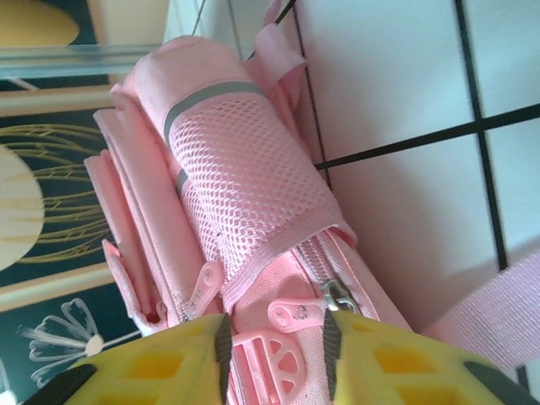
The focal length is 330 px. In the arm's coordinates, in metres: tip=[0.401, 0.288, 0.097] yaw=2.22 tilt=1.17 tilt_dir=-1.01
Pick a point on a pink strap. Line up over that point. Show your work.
Pink strap: at (494, 324)
Spot straight below the gripper: (480, 262)
Error right in the image ≈ 0.012 m
Error up in the image ≈ -0.017 m
Image right, in the arm's axes = (cos(yaw), sin(yaw)) = (cos(2.22), sin(2.22)) = (-0.605, 0.797)
Image up, in the arm's axes = (-sin(yaw), cos(yaw)) = (-0.797, -0.605)
Move = error right × image right + error up × image up = 0.012 × (-0.605, 0.797) + (-0.017) × (-0.797, -0.605) = (0.006, 0.020) m
New position = tip + move = (0.401, 0.288) + (0.006, 0.020) = (0.407, 0.308) m
Length of the move = √(0.006² + 0.020²) = 0.021 m
Lined up to begin with (within 0.02 m)? 0.021 ≥ 0.02, so no
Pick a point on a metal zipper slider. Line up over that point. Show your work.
Metal zipper slider: at (338, 297)
Spot straight below the gripper: (480, 262)
Error right in the image ≈ -0.019 m
Error up in the image ≈ -0.014 m
Image right, in the arm's axes = (cos(yaw), sin(yaw)) = (cos(2.22), sin(2.22)) = (-0.605, 0.797)
Image up, in the arm's axes = (-sin(yaw), cos(yaw)) = (-0.797, -0.605)
Move = error right × image right + error up × image up = -0.019 × (-0.605, 0.797) + (-0.014) × (-0.797, -0.605) = (0.023, -0.007) m
New position = tip + move = (0.401, 0.288) + (0.023, -0.007) = (0.424, 0.281) m
Length of the move = √(0.023² + (-0.007)²) = 0.024 m
Lined up to begin with (within 0.02 m)? 0.024 ≥ 0.02, so no
